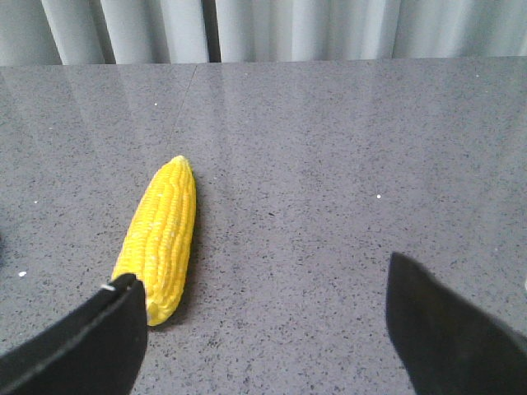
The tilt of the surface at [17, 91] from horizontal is 0 deg.
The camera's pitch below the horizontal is 41 deg.
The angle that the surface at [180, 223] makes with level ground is 57 deg.
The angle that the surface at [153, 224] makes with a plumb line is 86 deg.
